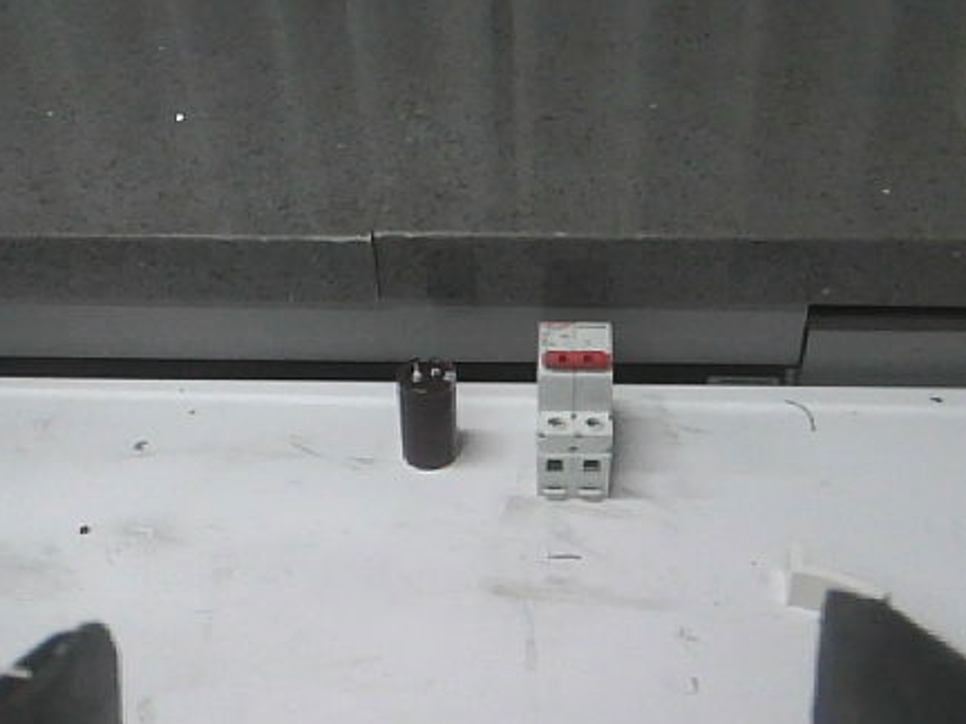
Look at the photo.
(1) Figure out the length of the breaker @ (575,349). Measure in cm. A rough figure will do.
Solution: 8 cm
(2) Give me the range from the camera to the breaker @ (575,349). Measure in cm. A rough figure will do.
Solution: 53 cm
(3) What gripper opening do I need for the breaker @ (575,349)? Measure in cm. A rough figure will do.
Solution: 4 cm
